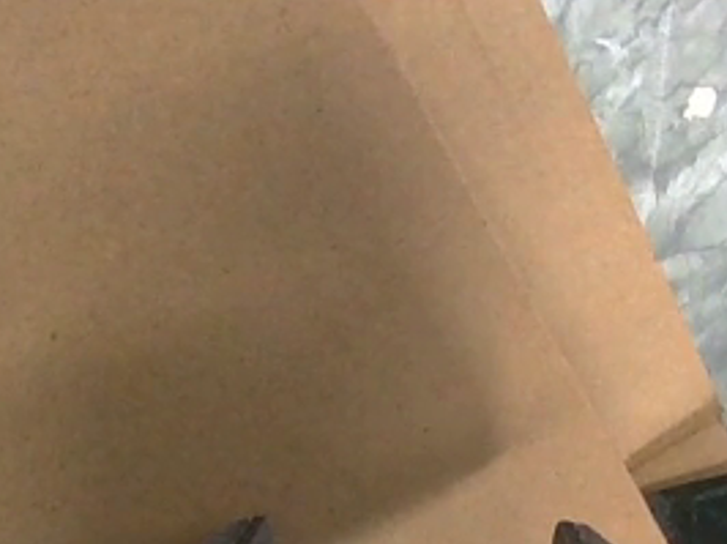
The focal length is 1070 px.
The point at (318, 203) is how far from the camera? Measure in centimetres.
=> approximately 14.7 centimetres
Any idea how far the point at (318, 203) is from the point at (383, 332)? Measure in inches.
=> approximately 0.8 inches
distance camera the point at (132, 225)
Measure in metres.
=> approximately 0.138 metres
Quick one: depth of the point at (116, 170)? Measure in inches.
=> approximately 5.3 inches
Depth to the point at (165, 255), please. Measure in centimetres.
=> approximately 14.1 centimetres
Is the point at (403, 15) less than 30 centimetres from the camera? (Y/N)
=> Y
